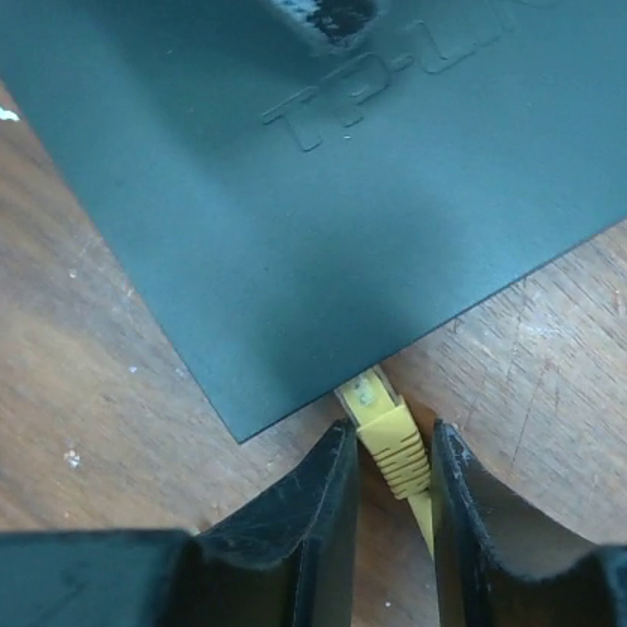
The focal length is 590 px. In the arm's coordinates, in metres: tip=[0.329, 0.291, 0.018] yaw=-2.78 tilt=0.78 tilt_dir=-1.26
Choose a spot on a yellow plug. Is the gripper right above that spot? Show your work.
Yellow plug: at (380, 413)
Going straight down, the gripper lands at: (394, 434)
Gap right in the picture ≈ -0.004 m
Gap up in the picture ≈ 0.007 m
Picture right, in the arm's axes = (cos(yaw), sin(yaw)) = (cos(-2.78), sin(-2.78)) = (-0.935, -0.354)
Picture up, in the arm's axes = (-sin(yaw), cos(yaw)) = (0.354, -0.935)
Move = gap right × picture right + gap up × picture up = -0.004 × (-0.935, -0.354) + 0.007 × (0.354, -0.935) = (0.006, -0.005) m
Target = tip + move = (0.329, 0.291) + (0.006, -0.005) = (0.335, 0.286) m
Distance to move = √(0.006² + (-0.005)²) = 0.008 m
Lined up (within 0.02 m)? 0.008 < 0.02, so yes
